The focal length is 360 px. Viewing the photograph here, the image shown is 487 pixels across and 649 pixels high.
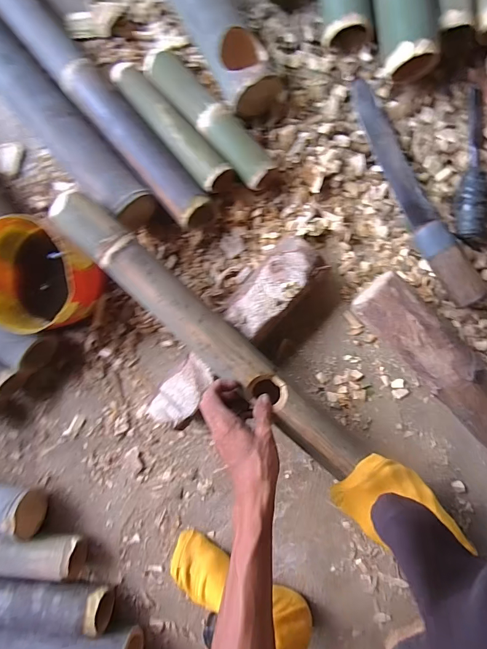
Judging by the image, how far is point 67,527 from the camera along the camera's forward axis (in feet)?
1.987

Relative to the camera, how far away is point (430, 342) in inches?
16.34

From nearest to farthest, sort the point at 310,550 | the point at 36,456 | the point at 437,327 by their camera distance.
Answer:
the point at 437,327 < the point at 310,550 < the point at 36,456

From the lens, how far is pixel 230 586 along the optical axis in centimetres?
33.9

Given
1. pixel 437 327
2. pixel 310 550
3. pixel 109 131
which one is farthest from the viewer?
pixel 310 550

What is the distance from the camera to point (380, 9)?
16.04 inches

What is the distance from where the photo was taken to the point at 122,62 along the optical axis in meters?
0.490

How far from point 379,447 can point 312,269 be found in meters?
0.263

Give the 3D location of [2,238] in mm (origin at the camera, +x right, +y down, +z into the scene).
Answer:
(-328, -119, 493)

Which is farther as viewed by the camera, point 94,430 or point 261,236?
point 94,430

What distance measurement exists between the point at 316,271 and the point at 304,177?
0.436ft

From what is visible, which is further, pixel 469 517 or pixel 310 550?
pixel 310 550

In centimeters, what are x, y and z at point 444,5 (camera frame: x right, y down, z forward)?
(23.0, -36.6, 39.0)

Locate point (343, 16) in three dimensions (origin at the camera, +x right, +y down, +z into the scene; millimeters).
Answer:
(122, -376, 418)

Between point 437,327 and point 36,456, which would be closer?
point 437,327

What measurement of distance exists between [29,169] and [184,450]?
485mm

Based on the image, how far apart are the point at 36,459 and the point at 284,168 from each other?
0.593 meters

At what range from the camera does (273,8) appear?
1.556ft

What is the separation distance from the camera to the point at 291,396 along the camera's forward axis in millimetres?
436

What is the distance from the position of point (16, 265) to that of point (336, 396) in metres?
0.496

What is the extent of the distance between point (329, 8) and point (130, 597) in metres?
0.880

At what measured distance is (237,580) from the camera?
336 millimetres

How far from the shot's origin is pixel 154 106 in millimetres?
462
